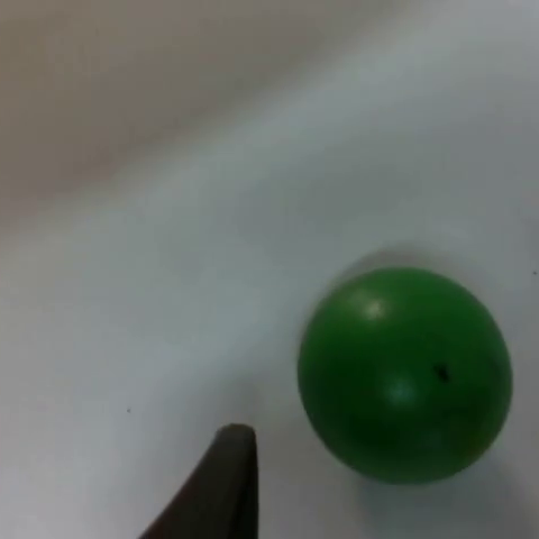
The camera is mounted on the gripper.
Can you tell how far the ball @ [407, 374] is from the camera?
4.8 inches.
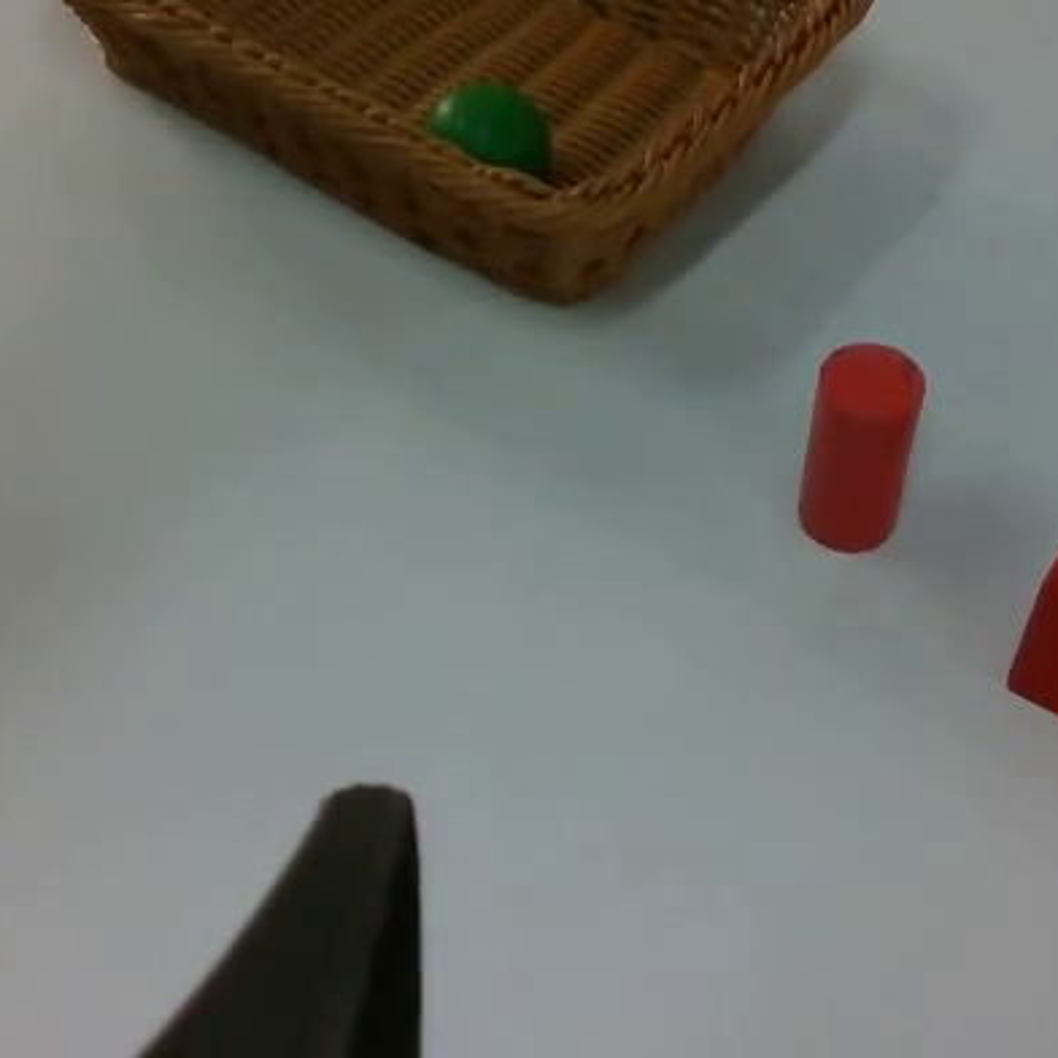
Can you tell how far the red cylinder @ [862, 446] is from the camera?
17.8 inches.
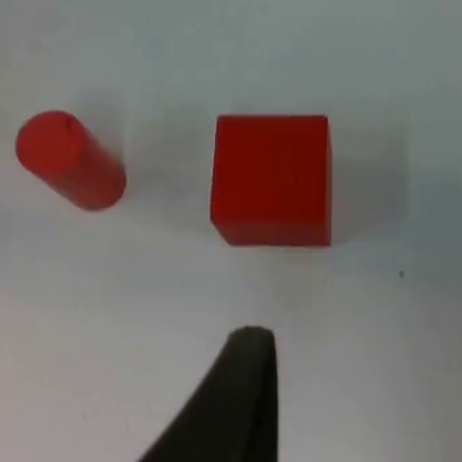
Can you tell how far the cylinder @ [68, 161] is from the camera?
12.9 inches.
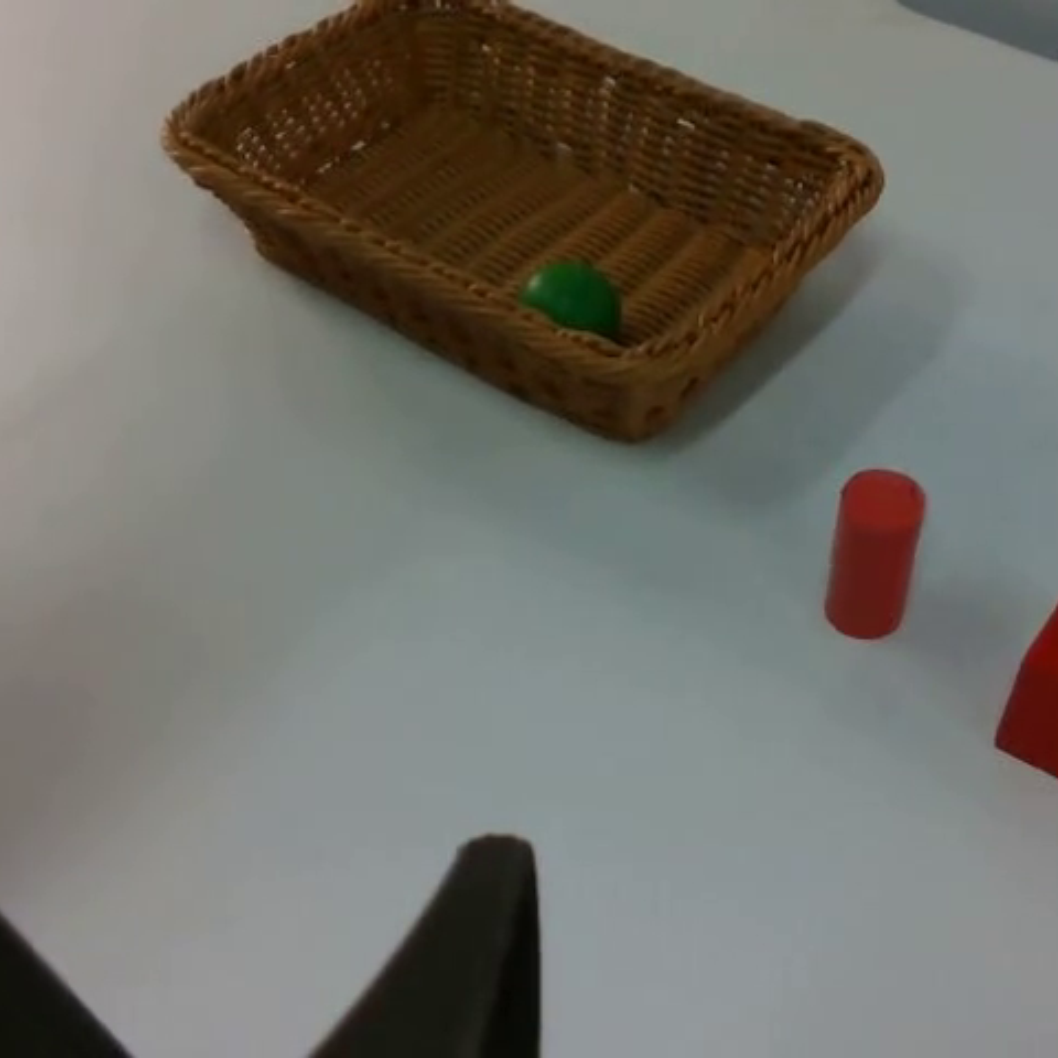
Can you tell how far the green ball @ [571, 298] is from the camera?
21.3 inches.
